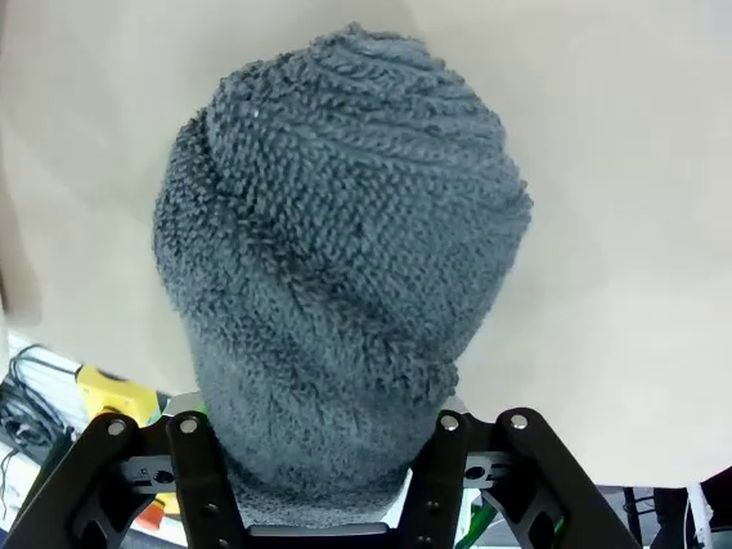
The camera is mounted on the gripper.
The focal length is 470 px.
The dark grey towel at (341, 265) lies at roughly 8.3 centimeters from the camera.
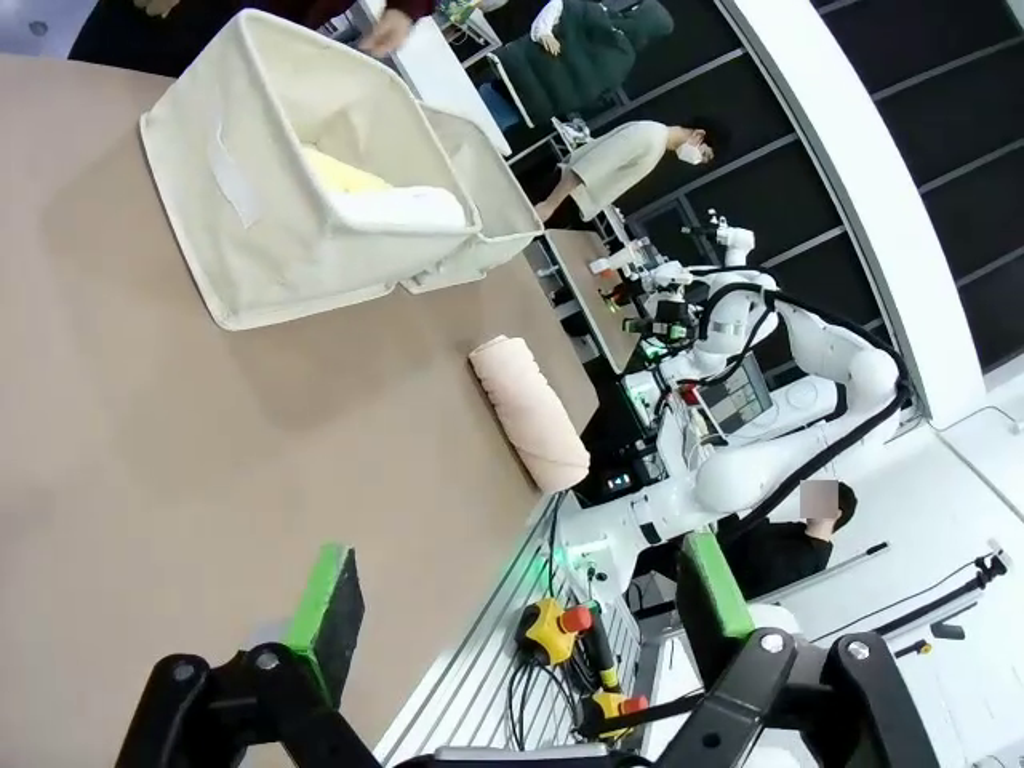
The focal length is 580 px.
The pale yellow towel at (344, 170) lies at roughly 52.6 centimeters from the camera.
